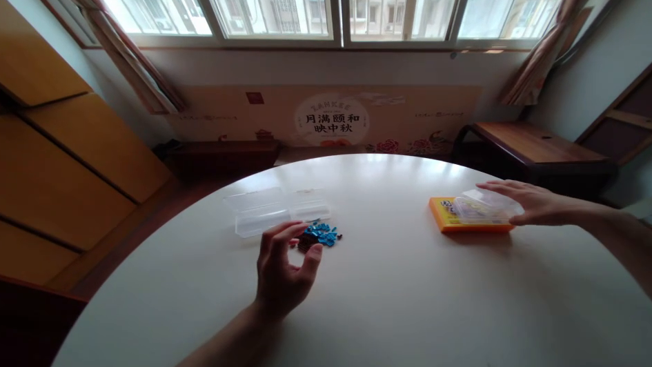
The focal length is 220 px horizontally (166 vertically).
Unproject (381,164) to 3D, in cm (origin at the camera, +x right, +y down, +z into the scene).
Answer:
(59.4, -26.6, 228.0)

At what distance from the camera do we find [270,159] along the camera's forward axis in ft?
6.69

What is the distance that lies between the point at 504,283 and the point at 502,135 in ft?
4.98

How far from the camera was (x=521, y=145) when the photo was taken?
117.0cm

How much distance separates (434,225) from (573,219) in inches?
7.54

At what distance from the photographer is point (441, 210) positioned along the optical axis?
38.5 centimetres

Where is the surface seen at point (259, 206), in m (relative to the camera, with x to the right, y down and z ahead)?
(-0.130, 0.062, 0.468)

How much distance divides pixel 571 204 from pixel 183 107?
7.009 feet

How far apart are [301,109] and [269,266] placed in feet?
5.65

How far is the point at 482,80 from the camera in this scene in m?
1.48

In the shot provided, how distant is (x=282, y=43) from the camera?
4.647 feet

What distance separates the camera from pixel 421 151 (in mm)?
1992

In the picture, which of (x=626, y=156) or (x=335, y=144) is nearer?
(x=626, y=156)

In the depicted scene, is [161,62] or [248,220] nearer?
[248,220]

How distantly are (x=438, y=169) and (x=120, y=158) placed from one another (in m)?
2.64

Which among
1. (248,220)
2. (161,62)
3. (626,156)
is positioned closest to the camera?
(248,220)

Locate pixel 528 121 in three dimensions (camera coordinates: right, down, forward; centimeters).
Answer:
(154.5, -63.8, 147.3)

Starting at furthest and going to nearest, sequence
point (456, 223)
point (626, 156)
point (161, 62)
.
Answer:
point (161, 62) > point (626, 156) > point (456, 223)

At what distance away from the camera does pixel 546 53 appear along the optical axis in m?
1.22

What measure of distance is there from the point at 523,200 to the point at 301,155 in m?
1.84

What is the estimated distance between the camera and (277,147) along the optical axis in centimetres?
204.5

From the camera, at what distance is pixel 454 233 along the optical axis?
35.9cm
